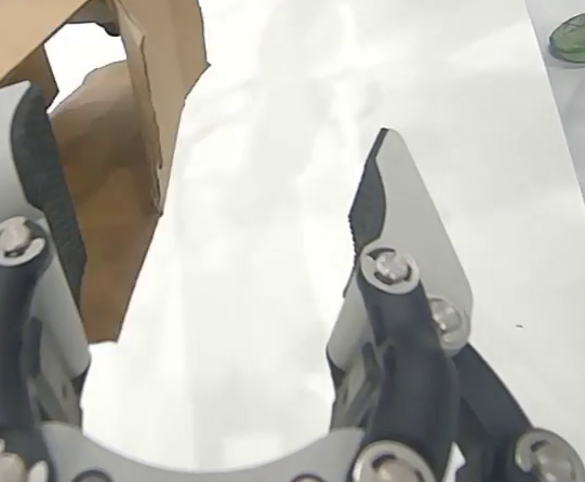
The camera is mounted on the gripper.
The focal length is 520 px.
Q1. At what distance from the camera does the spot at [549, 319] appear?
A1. Roughly 361 mm.

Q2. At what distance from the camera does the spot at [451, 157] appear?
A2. Roughly 410 mm.

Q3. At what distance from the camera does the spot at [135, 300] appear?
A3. Roughly 420 mm.

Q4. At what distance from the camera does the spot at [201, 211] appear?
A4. Roughly 437 mm.

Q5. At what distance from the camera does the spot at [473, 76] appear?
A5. Roughly 431 mm.

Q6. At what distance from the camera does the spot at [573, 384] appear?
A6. Roughly 347 mm.

